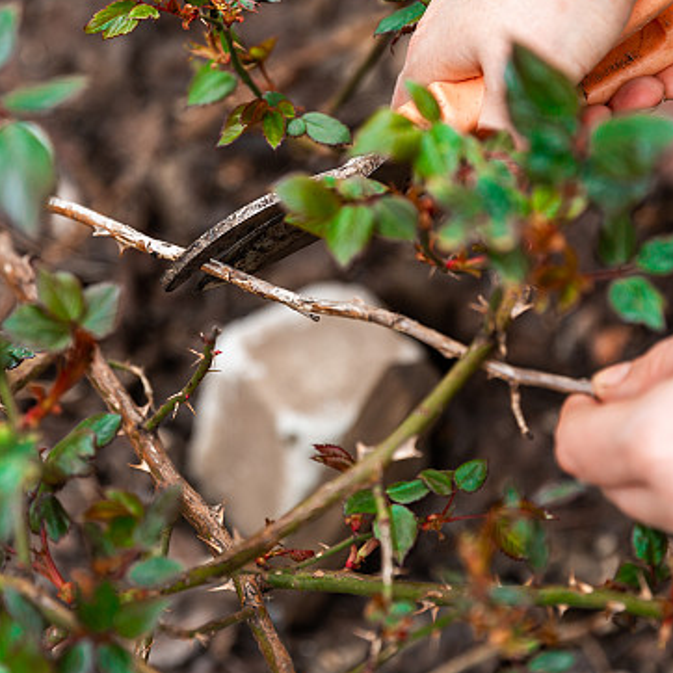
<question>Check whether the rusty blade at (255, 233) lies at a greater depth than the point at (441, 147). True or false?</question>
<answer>true</answer>
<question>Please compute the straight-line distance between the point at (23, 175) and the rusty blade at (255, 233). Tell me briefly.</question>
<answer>5.4 inches</answer>
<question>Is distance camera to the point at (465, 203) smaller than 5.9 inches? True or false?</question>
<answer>false</answer>
